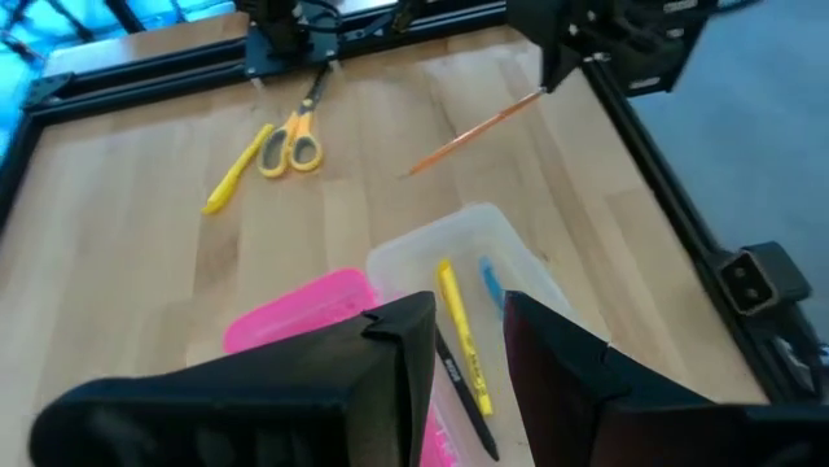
Prompt: How deep is the yellow marker relative to the fingertips, in the gripper's pointing direction in centimeters?
Response: 38.3 cm.

Prompt: Operator question: is the yellow-handled scissors to the gripper's left in this view? True or false?
Response: True.

Prompt: the 3d offset from hand to the yellow pen in hand frame
Measure in centimeters.
Response: Right 2.6 cm, then down 13.9 cm, then forward 20.5 cm.

Prompt: How far forward of the tool tip is the yellow-handled scissors, along the tool axis in centimeters?
Response: 41.4 cm.

Prompt: How big is the sideways gap from the hand to the yellow marker, and which way in centimeters?
Response: Left 22.2 cm.

